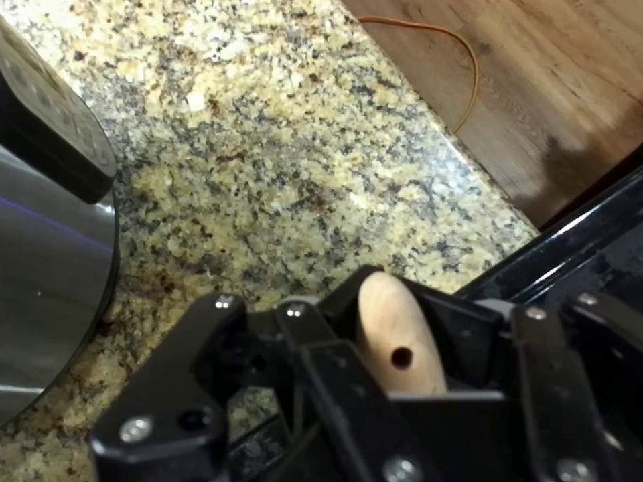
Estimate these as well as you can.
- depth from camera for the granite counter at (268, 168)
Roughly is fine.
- Approx. 0.33 m
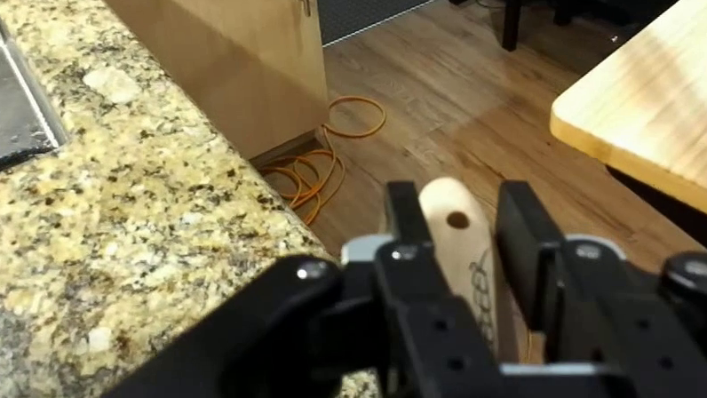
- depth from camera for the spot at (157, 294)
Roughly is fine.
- Approx. 0.37 m
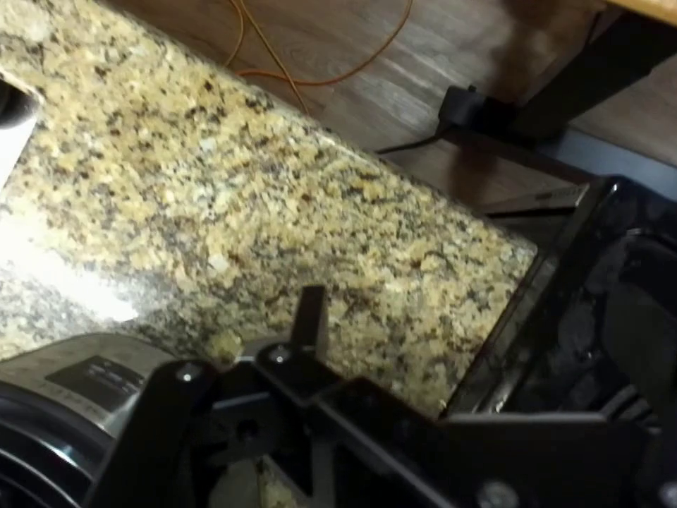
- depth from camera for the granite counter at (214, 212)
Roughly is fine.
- Approx. 0.41 m
